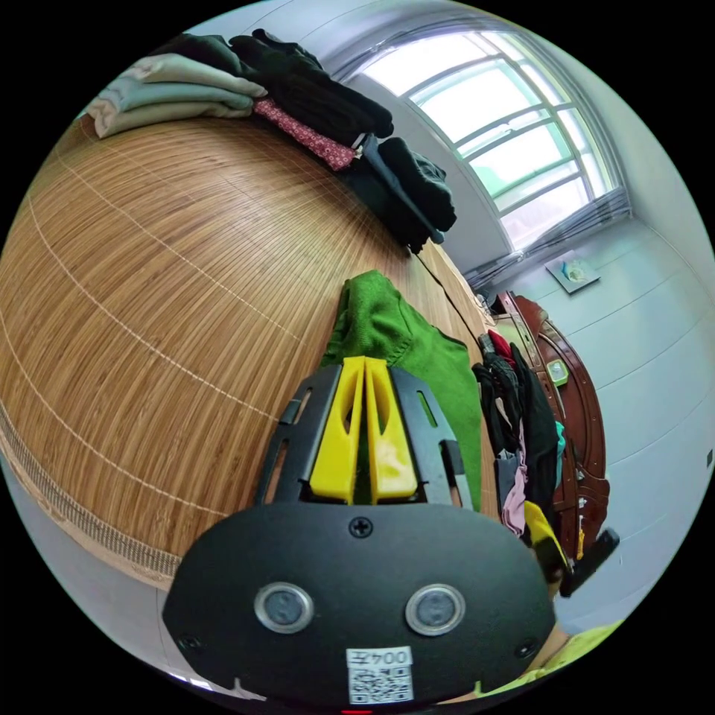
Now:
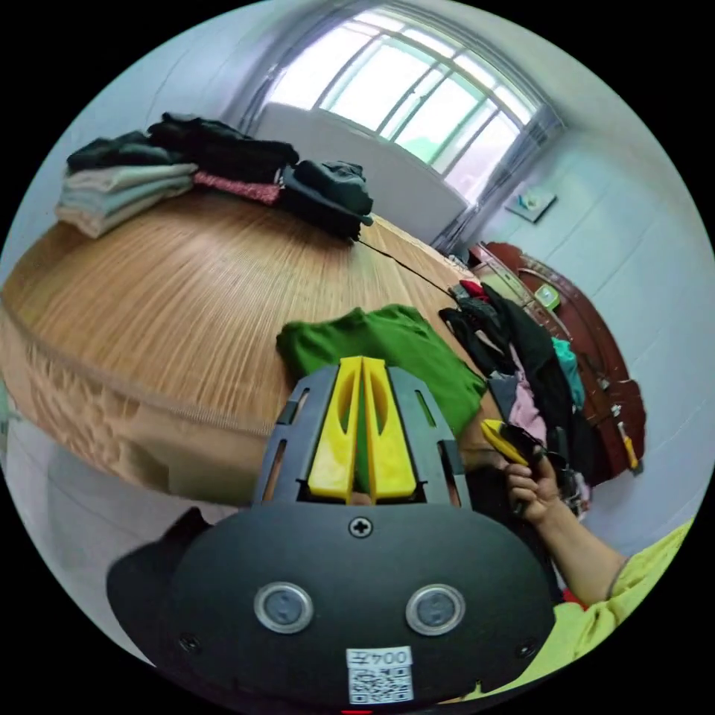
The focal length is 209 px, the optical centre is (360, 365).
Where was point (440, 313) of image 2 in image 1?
[474, 368]
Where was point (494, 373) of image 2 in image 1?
[502, 452]
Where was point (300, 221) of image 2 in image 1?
[362, 204]
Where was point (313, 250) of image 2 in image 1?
[374, 248]
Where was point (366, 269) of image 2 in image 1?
[421, 292]
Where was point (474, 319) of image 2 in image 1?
[499, 385]
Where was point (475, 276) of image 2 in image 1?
[495, 324]
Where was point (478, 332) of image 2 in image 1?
[498, 400]
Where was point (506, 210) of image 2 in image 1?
[546, 271]
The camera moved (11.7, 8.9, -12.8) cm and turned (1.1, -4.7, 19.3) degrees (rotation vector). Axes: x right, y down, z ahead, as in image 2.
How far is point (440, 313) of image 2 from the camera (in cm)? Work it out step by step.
Match in image 1: (474, 368)
Lens distortion: too large to triangulate
Depth by eye ≈ 73.2 cm
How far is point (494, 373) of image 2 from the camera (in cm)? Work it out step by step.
Match in image 1: (502, 452)
Lens distortion: too large to triangulate
Depth by eye ≈ 64.0 cm
